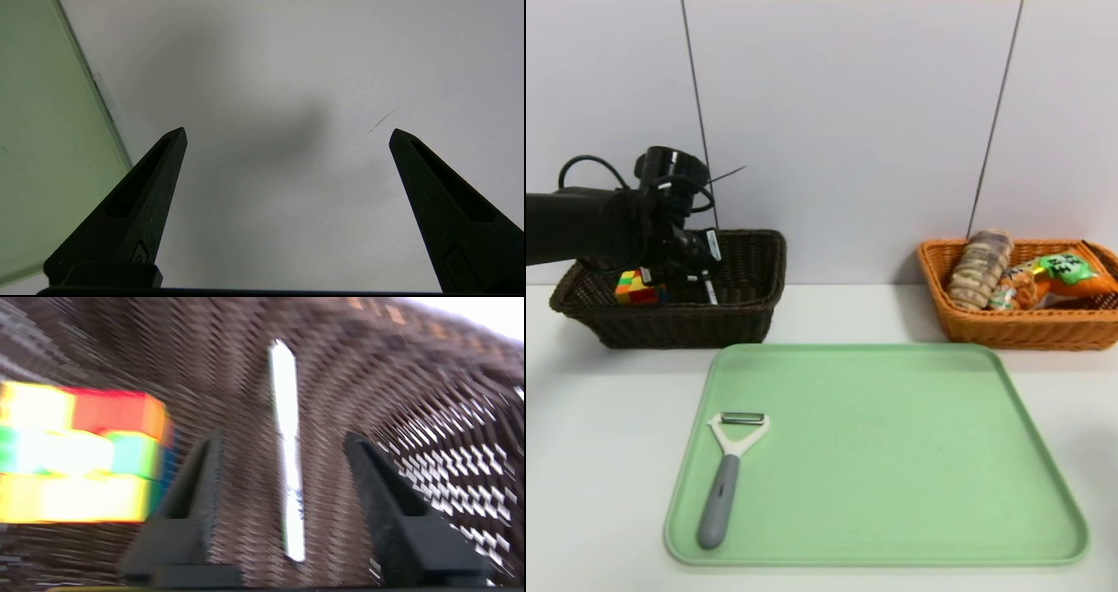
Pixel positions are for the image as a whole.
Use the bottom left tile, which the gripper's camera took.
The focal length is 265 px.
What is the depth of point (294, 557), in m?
0.18
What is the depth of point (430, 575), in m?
0.07
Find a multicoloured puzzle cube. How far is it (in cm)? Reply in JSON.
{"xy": [77, 454], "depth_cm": 11.1}
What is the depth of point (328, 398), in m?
0.18
